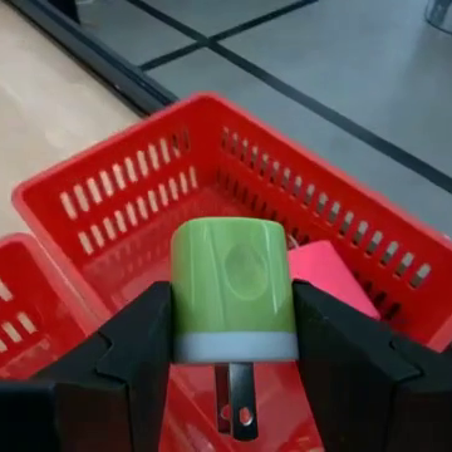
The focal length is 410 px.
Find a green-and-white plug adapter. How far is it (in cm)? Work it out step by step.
Location: (232, 291)
Endpoints: (175, 330), (295, 326)
Size in pixels = √((295 - 175)² + (330 - 326)²) = 120 px
Actual size ≈ 2.8 cm
Distance = focal length × actual size / size in pixels = 410 × 2.8 / 120 = 9.6 cm
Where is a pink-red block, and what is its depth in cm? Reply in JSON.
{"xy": [339, 279], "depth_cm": 16.0}
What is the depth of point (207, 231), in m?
0.099
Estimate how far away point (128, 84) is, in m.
0.287
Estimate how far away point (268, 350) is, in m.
0.089
